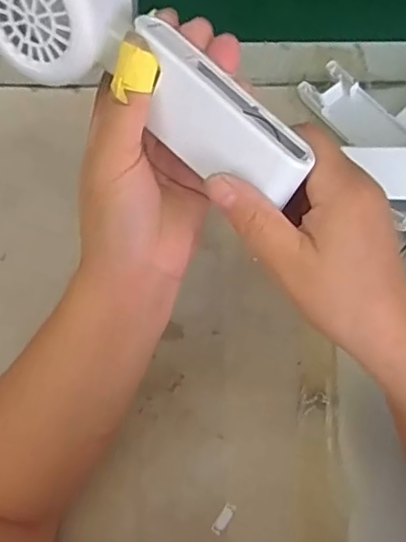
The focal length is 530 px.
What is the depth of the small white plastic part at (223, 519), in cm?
38.2
